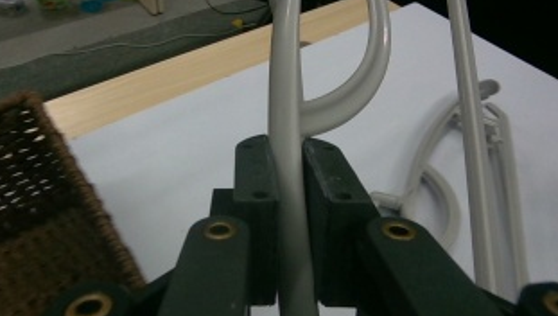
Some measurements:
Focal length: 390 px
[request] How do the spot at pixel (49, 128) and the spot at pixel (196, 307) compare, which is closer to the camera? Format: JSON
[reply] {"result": "spot at pixel (196, 307)"}
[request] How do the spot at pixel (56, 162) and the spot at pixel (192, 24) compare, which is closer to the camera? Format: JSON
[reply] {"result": "spot at pixel (56, 162)"}
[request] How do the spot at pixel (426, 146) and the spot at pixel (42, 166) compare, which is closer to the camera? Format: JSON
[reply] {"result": "spot at pixel (42, 166)"}
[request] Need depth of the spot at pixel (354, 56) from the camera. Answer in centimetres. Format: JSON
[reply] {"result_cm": 56}
